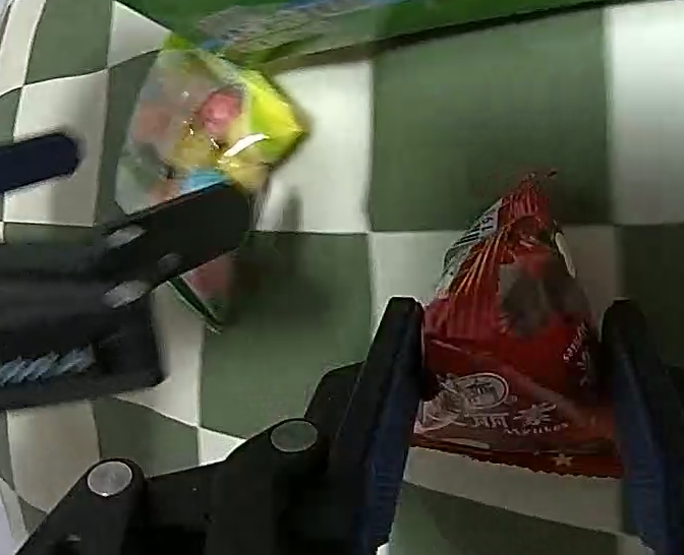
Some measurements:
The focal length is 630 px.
the red snack packet at (516, 340) → pixel (336, 507) length (m) = 0.042
distance from camera to the red snack packet at (516, 340) (m) = 0.101
estimated 3D distance, pixel (600, 208) to pixel (310, 498) (m) = 0.086
pixel (200, 165) distance to camera (m) = 0.188
straight-line distance pixel (419, 497) to pixel (50, 81) (m) = 0.254
pixel (310, 498) depth (m) = 0.080
Euclidean pixel (200, 165)–pixel (455, 297) (m) = 0.110
